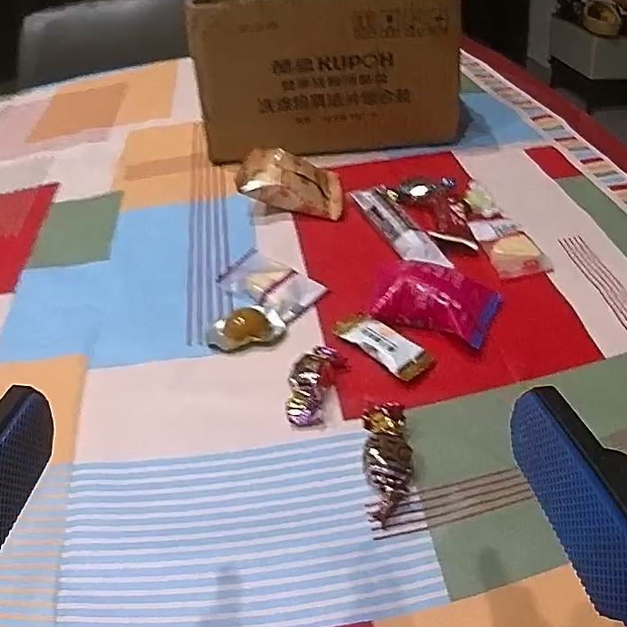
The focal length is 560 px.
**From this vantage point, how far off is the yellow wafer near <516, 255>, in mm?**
354 mm

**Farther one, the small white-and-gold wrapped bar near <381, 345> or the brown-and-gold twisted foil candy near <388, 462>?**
the small white-and-gold wrapped bar

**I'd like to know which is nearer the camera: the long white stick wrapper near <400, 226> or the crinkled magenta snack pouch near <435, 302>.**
the crinkled magenta snack pouch

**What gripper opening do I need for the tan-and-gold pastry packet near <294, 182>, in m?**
0.044 m

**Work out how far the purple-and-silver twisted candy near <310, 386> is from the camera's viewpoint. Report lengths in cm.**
27.5 cm

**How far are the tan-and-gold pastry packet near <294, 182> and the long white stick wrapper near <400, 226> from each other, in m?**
0.089 m

